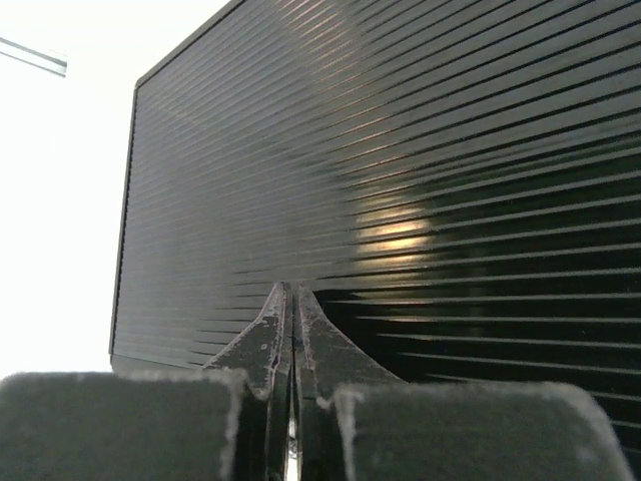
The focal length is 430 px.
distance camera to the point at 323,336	9.6 cm.
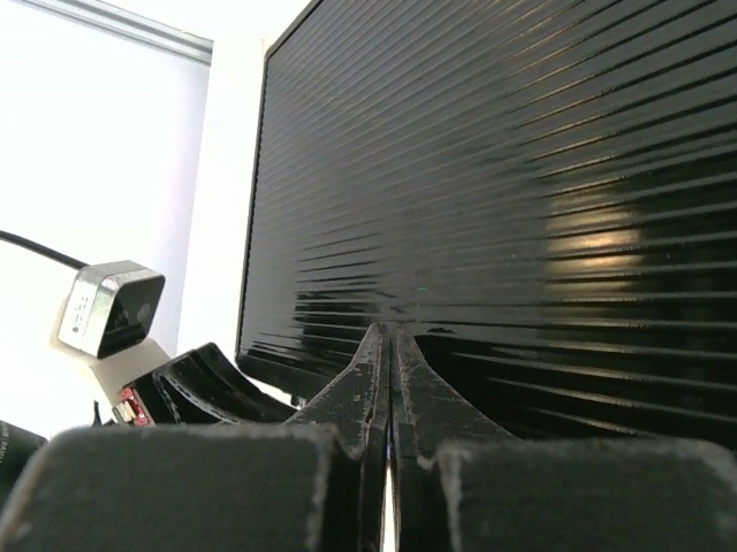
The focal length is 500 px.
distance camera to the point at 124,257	75.7 cm.
